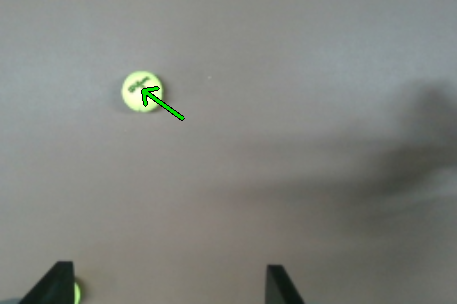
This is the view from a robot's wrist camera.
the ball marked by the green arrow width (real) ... 6.9cm
